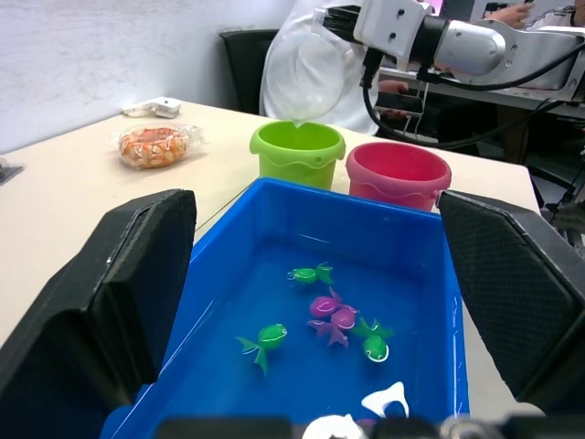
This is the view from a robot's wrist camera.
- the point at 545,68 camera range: 30.1 cm.
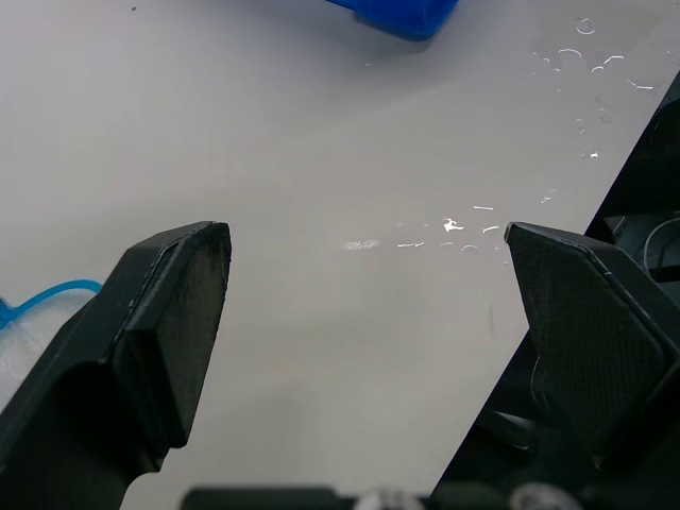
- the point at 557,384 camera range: 7.8 cm.
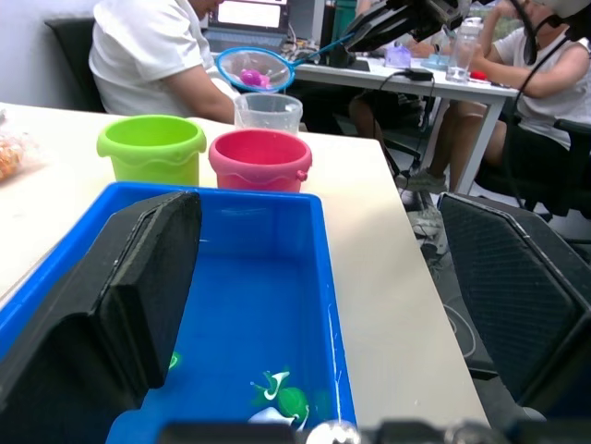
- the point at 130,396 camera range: 6.5 cm.
